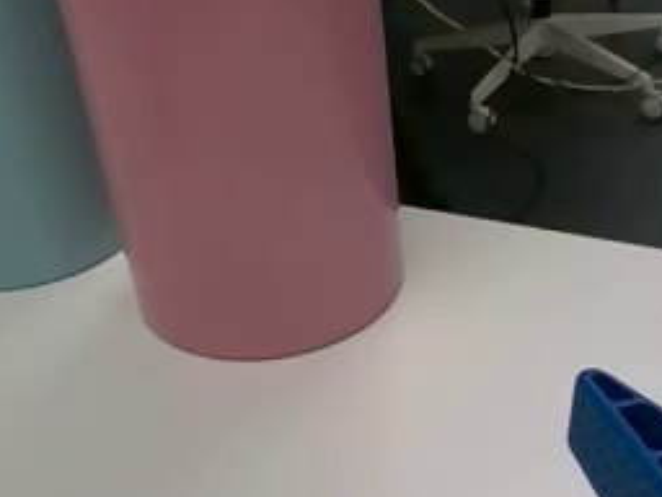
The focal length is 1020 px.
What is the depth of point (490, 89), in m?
2.557
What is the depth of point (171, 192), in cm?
47.6
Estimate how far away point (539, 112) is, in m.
2.558
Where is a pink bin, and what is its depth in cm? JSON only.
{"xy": [231, 60], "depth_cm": 43.6}
